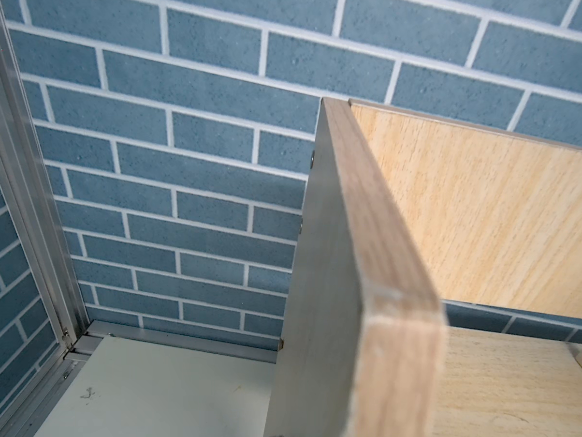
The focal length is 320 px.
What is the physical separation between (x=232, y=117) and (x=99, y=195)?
19.8 centimetres

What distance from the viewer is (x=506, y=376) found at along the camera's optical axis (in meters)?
0.197

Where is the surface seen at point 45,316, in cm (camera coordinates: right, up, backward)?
(-34.3, -13.1, -47.3)

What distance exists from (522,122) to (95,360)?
578 millimetres

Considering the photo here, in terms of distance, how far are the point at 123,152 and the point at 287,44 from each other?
213 millimetres

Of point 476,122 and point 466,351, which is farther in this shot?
point 476,122

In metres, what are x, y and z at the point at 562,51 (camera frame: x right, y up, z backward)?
(0.241, 0.137, -0.283)

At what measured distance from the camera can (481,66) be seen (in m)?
0.298

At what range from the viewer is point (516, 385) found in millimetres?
191

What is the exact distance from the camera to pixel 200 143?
1.214 ft

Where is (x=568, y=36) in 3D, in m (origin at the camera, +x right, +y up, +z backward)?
(0.241, 0.147, -0.277)

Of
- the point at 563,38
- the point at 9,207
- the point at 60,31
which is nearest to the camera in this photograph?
the point at 563,38

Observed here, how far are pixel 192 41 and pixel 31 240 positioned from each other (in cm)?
30.5

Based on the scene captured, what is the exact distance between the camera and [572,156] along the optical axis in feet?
0.491

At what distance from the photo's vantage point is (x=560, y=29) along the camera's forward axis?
27.6cm

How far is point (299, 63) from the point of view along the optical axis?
32.1 centimetres

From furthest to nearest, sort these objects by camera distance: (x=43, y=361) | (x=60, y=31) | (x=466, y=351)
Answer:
(x=43, y=361) → (x=60, y=31) → (x=466, y=351)

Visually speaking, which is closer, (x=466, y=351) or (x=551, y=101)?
(x=466, y=351)

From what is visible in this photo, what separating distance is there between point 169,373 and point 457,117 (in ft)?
1.494

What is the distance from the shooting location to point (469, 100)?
1.023ft

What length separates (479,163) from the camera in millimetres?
158

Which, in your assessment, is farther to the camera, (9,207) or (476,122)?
(9,207)

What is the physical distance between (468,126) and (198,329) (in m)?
0.471
